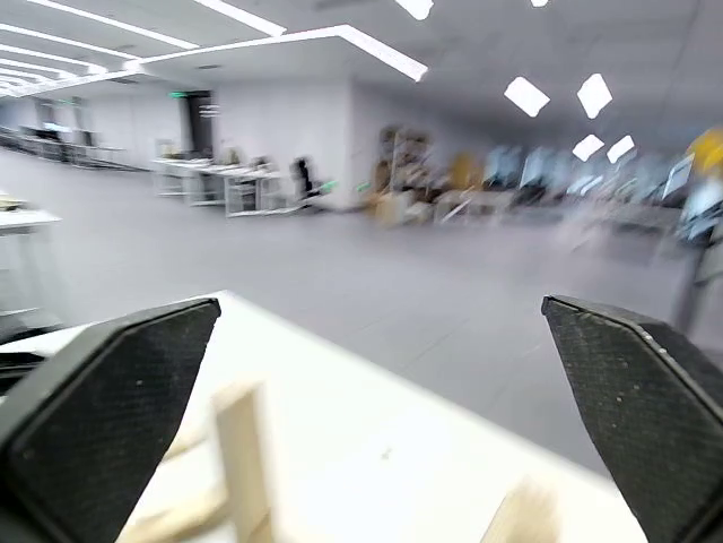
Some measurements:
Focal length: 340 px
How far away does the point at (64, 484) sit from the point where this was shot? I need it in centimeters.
5.2

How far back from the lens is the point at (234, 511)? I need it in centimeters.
23.6

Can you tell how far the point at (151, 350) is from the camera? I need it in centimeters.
7.1

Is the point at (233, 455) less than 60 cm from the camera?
Yes

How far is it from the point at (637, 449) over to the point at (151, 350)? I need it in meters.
0.098

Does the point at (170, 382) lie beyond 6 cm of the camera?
Yes

